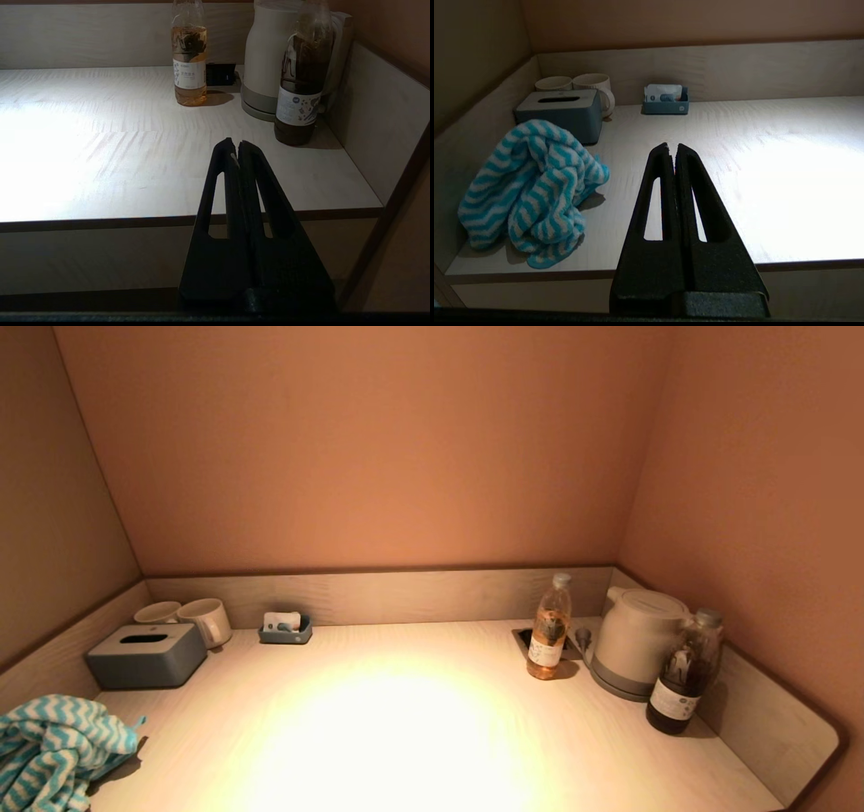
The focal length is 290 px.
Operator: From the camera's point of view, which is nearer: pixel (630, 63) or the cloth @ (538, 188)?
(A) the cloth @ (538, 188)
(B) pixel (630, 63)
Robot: A
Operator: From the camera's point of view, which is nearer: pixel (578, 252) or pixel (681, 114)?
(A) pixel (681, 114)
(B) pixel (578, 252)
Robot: B
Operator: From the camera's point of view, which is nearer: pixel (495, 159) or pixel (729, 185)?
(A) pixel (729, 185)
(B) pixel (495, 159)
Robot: B
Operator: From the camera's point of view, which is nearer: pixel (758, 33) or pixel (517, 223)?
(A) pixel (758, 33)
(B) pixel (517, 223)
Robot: B
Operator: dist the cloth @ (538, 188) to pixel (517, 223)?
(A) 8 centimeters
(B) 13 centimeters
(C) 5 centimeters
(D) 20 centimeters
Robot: C
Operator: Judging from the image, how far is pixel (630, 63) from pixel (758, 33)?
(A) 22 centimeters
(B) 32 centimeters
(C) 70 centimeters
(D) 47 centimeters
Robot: B
